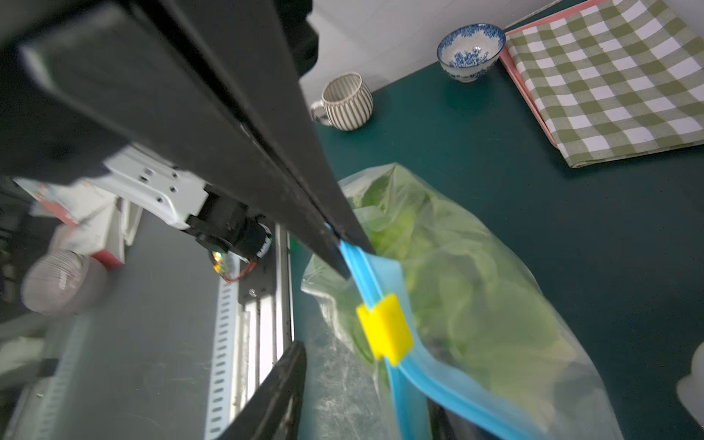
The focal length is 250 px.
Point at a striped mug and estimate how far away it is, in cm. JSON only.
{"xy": [346, 100], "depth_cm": 49.3}
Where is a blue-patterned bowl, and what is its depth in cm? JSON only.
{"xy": [470, 52], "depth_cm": 50.4}
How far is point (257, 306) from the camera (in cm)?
42.0
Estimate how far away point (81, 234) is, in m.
0.589
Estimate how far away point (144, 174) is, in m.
0.290
